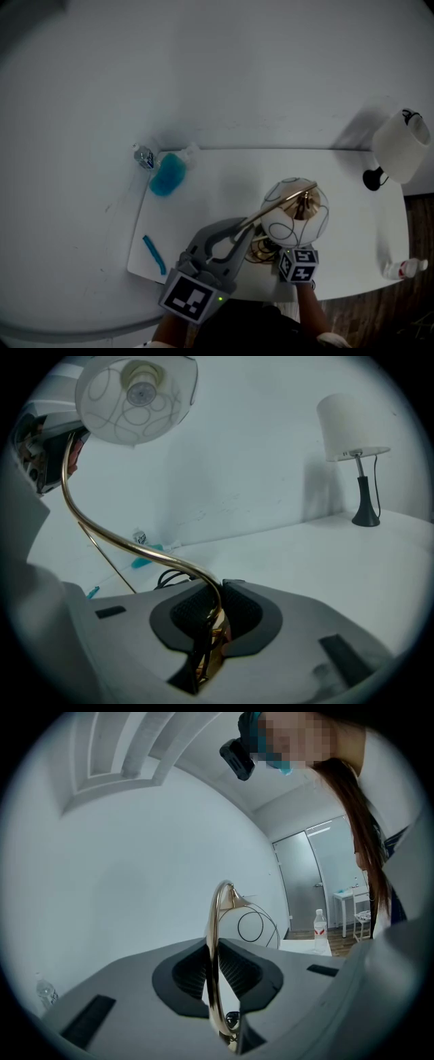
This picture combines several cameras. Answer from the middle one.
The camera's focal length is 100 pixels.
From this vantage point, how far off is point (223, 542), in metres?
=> 0.440 metres
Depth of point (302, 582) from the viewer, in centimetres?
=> 14.0 centimetres
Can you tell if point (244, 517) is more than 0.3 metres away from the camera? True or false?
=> True
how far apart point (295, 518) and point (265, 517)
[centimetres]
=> 12.3 centimetres
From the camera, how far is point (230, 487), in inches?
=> 16.0 inches
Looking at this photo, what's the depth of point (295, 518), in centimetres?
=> 35.7 centimetres
